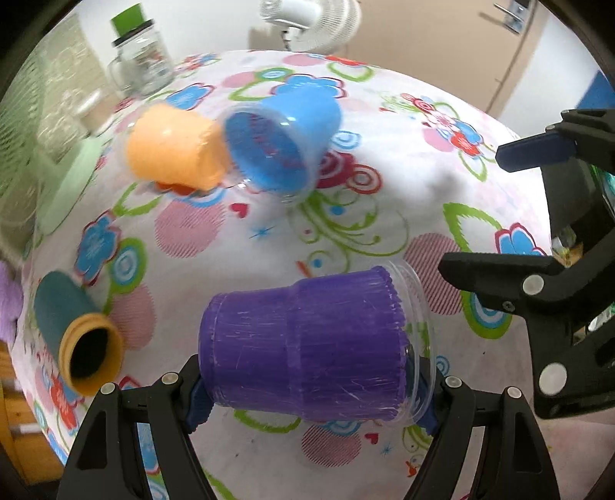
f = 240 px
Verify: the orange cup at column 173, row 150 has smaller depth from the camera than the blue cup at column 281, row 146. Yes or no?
yes
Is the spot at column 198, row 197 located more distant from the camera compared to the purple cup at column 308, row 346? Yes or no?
yes
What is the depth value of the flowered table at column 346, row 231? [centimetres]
16 cm
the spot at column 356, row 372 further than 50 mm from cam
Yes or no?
yes
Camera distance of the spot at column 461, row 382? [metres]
0.07 m
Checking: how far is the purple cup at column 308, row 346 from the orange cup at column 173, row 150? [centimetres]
15 cm
